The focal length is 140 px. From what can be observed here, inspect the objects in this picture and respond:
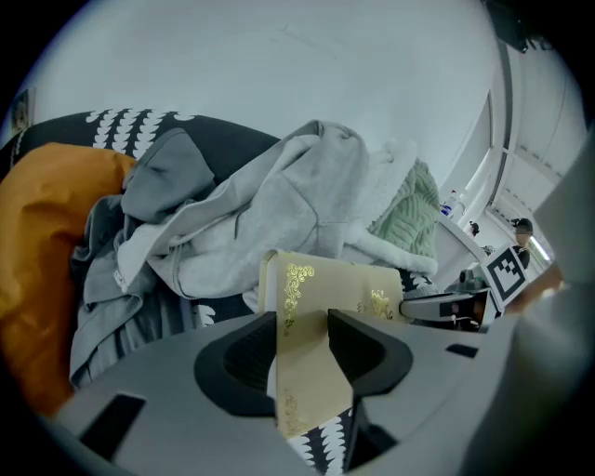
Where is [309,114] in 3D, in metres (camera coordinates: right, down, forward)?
(0.027, -0.377, 0.333)

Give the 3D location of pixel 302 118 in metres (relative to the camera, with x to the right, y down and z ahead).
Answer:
(0.007, -0.361, 0.334)

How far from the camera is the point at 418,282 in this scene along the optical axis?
0.851ft

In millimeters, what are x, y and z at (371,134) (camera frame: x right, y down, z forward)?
(268, -405, 420)

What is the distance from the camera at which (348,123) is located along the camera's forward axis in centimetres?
38.3

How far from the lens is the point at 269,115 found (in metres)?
0.301

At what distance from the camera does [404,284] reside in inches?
10.52

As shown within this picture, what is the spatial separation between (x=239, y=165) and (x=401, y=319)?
419 mm

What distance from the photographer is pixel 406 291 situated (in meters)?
0.260

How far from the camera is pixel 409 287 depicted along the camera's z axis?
0.855ft

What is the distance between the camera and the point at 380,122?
0.412 meters

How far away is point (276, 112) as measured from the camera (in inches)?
11.91

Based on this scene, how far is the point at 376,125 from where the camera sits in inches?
16.23
